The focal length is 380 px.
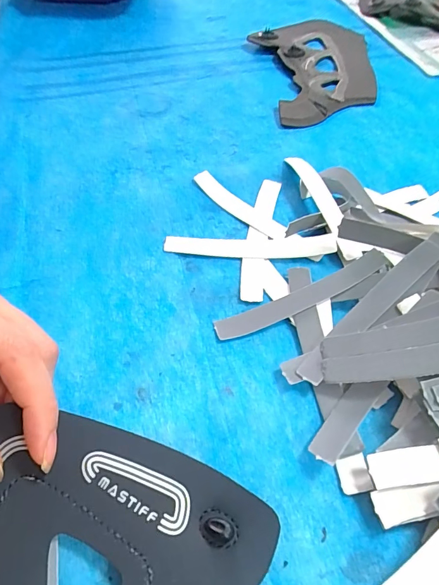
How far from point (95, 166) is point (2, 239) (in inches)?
3.27

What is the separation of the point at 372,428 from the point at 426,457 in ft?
0.080

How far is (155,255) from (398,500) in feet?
0.569

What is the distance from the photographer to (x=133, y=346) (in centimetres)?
20.2

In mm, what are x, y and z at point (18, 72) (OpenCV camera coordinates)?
(-175, -191, 334)

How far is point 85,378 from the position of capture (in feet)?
0.628

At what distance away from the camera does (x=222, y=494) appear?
0.515 feet

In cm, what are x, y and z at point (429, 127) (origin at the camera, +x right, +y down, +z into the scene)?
(16.4, -12.8, 30.0)

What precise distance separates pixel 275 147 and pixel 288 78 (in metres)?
0.095

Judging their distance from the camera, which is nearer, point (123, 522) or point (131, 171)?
point (123, 522)

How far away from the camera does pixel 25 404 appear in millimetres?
148

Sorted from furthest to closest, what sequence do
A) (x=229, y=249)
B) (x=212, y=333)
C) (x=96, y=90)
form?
(x=96, y=90)
(x=229, y=249)
(x=212, y=333)

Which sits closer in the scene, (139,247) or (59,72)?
(139,247)

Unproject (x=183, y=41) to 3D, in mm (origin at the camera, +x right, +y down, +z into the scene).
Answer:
(-34, -234, 359)

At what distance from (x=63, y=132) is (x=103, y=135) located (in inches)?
1.24

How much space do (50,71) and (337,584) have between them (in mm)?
411

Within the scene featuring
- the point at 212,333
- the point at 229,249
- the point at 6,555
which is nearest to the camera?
the point at 6,555

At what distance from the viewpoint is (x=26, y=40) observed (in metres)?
0.359

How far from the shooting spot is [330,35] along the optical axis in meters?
0.368

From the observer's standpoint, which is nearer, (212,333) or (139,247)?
(212,333)

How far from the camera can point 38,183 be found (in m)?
0.267

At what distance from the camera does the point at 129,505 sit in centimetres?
15.1

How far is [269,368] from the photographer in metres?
0.193
